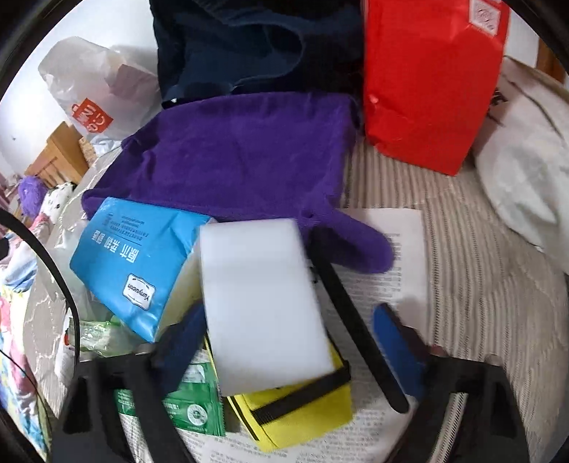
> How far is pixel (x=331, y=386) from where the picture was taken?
roughly 0.097 metres
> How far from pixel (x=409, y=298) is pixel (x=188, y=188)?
roughly 0.236 metres
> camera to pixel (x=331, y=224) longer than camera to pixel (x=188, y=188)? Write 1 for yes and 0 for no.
0
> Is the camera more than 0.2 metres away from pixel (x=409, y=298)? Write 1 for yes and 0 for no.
0
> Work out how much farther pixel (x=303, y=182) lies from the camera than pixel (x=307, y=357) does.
roughly 0.119 metres
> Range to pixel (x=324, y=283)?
roughly 0.139 metres
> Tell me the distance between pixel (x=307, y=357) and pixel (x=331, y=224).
roughly 0.082 metres
